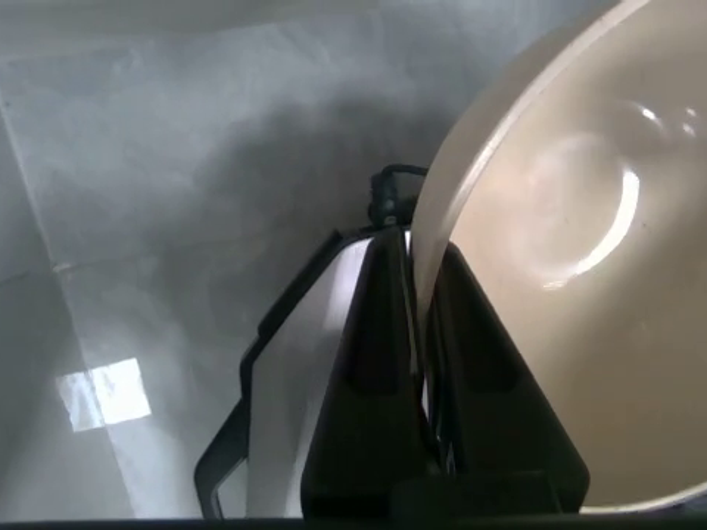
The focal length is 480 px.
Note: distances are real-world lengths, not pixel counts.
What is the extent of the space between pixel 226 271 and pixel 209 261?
0.024 meters

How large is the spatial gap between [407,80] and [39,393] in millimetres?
576

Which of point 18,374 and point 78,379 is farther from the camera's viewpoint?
point 78,379

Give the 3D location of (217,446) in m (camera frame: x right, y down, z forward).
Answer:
(-0.134, 0.179, 0.475)

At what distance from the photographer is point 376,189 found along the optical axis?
450mm

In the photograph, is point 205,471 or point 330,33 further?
point 330,33

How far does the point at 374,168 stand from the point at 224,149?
19.0 centimetres

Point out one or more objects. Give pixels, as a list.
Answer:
- cream bowl (644, 265)

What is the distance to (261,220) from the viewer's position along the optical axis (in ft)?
2.081

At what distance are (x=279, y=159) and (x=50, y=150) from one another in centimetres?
26.6

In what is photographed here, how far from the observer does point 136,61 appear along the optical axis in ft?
1.861

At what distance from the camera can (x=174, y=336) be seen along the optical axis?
2.167ft

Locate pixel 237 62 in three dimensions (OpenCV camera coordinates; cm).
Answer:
(-13.7, -24.1, 58.0)

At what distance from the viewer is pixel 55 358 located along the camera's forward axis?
0.603m

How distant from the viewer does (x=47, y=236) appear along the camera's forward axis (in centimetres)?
61.2

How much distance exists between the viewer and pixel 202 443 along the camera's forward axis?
0.717 meters

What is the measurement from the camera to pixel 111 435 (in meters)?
0.696
